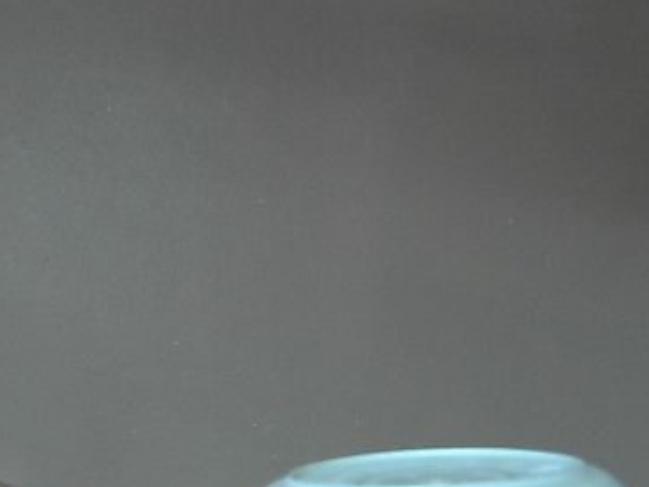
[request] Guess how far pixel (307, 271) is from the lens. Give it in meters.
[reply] 0.354
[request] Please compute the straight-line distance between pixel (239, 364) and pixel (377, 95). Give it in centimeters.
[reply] 17.6
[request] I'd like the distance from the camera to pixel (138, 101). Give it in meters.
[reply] 0.327
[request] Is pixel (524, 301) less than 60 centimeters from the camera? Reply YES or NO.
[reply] YES
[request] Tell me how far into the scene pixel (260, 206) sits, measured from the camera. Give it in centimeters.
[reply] 34.0
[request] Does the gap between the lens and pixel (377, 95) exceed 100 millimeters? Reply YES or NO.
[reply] YES
